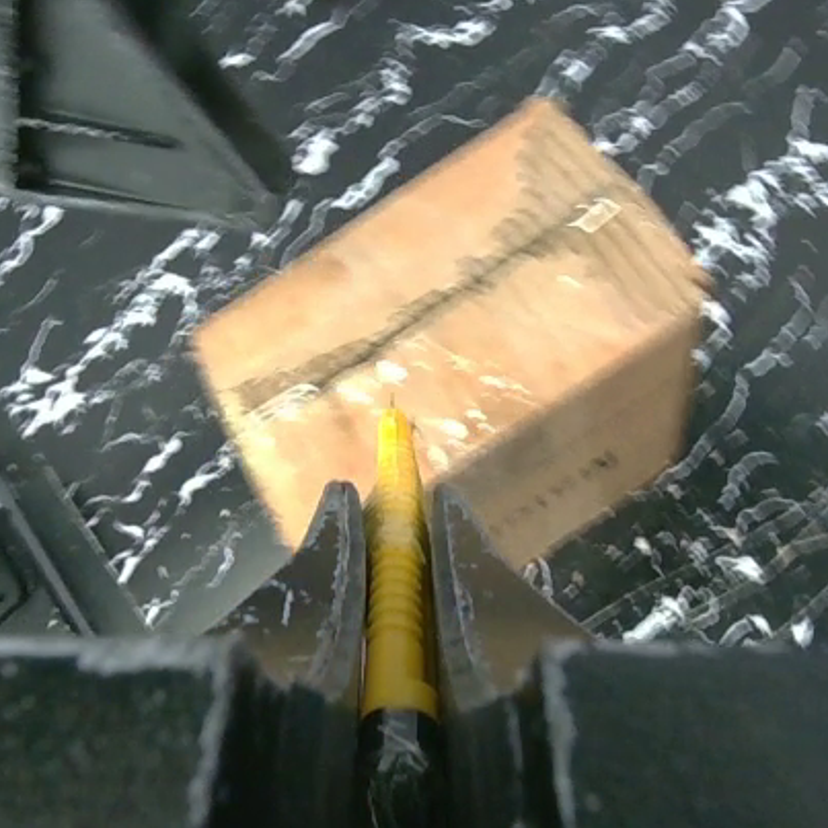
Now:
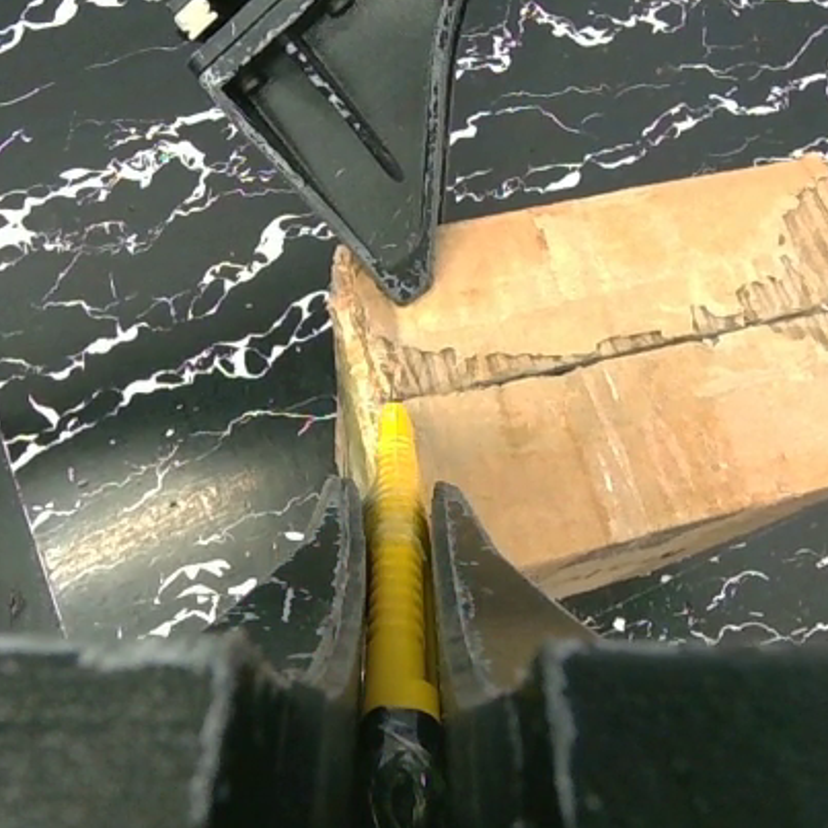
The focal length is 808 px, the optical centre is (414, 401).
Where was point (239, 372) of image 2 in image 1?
hidden
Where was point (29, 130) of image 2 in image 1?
[55, 314]
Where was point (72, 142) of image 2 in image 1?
[87, 311]
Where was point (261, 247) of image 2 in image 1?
hidden
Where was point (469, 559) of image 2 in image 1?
on the gripper
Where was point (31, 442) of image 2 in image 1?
[128, 556]
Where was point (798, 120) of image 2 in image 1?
[683, 13]
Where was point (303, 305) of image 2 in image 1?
hidden
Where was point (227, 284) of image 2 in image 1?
hidden
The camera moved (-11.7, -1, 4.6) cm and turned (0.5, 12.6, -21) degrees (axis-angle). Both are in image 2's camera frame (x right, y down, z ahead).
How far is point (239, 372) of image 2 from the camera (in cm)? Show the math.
Match in image 1: hidden, so can't triangulate
Depth by eye ≈ 44.8 cm
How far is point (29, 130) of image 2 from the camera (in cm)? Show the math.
Match in image 1: (55, 314)
Lens distortion: small
Corrected for the turn = (55, 314) rotated by (-0.5, -12.6, 21) degrees = (-115, 137)
Shift in x = -115 - 29 = -144 px
Pixels from centre = -115 - 414 = -529 px
Depth = (focal length · move right - pixels from centre · move ahead) / shift = (808 · (-11.7) - (-529) · 4.6) / (-144) = (-9453.6 - (-2433.4)) / (-144) = -7020.2 / (-144) = 48.8 cm
